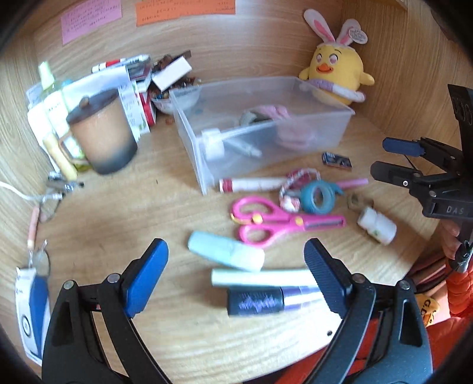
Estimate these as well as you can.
Which is nearest the camera out of the red-capped marker and the black-and-purple tube at (266, 301)? Tell me briefly.
=> the black-and-purple tube
The mint tube at (226, 255) — how long is it? Tell me briefly.
=> I'd put the mint tube at (226, 255) at 7.4 centimetres.
How much distance separates the camera from the mint tube at (226, 255)? Tell me briefly.
=> Looks like 15.7 centimetres.
